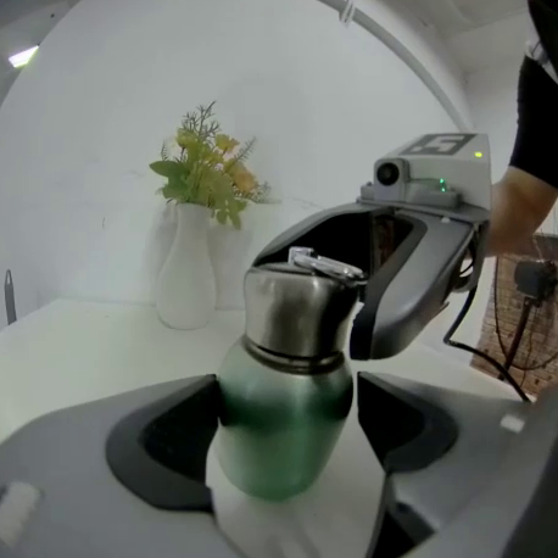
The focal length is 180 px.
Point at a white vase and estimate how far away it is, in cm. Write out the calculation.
Pixel: (188, 282)
Edges: (163, 266), (211, 266)
Apparent span = 211 - 163 = 48 px
Physical span: about 7.8 cm
Depth = focal length * physical span / apparent span = 180 * 7.8 / 48 = 29.2 cm
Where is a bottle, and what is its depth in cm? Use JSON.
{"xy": [285, 378], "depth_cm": 7.7}
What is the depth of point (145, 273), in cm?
33.3
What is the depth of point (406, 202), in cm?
11.3
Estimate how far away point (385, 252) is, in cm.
13.6
